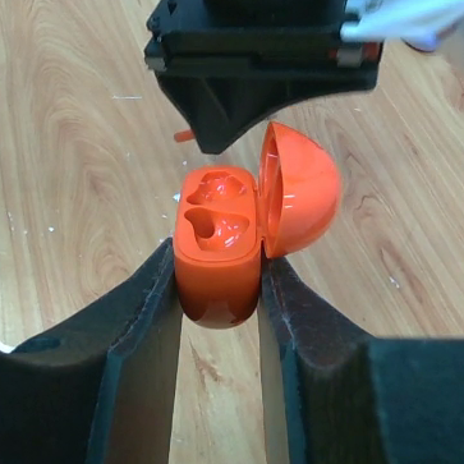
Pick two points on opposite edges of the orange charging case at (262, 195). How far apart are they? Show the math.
Real size: about 4.8 cm
Edge pixels: (179, 290), (311, 141)
Apparent size = sqrt((311 - 179)^2 + (290 - 141)^2) = 199 px
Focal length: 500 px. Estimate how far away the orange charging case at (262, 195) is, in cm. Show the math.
Distance = focal length * real size / apparent size = 500 * 4.8 / 199 = 12.1 cm
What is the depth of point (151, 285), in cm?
10.6
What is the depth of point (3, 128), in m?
0.33
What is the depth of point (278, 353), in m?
0.07
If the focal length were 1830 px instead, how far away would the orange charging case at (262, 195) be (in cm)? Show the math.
Distance = focal length * real size / apparent size = 1830 * 4.8 / 199 = 44.1 cm
